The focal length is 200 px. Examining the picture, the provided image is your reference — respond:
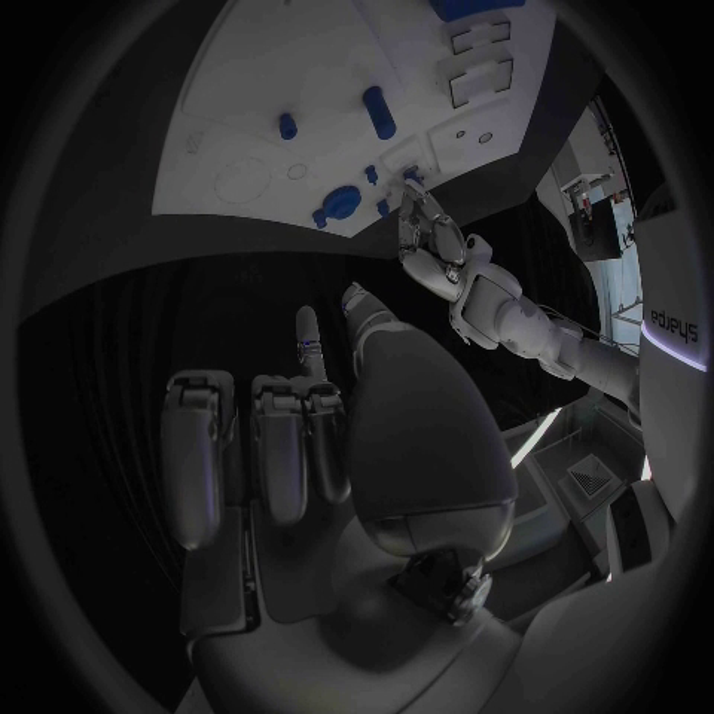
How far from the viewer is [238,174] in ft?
0.493

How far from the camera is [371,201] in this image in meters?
0.318

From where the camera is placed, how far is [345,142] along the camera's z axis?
15.8cm

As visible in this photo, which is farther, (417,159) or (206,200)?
(417,159)

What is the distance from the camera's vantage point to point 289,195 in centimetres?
22.3

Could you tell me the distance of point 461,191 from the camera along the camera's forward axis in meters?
0.357

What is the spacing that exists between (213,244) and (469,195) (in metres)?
0.552

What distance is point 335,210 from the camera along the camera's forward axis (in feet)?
0.903

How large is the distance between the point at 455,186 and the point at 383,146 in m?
0.247

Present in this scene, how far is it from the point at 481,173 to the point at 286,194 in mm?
374

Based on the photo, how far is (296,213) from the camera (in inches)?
10.55

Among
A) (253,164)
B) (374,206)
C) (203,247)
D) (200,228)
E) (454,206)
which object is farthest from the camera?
(454,206)

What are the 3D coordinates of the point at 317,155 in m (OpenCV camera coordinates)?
(-0.036, -0.164, 0.162)

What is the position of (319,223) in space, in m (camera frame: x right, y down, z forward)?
(-0.054, -0.170, 0.290)

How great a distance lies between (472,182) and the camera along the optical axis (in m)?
0.321

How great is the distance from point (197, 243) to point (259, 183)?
0.125 meters

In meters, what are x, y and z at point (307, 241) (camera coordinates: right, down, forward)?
(-0.098, -0.197, 0.395)

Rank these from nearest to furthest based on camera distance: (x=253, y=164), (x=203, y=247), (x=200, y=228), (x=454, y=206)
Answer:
(x=253, y=164), (x=200, y=228), (x=203, y=247), (x=454, y=206)

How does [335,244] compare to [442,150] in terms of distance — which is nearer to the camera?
[442,150]

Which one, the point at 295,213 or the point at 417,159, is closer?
the point at 417,159

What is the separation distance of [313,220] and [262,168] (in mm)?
156

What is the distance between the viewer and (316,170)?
198 millimetres

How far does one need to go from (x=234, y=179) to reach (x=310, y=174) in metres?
0.091
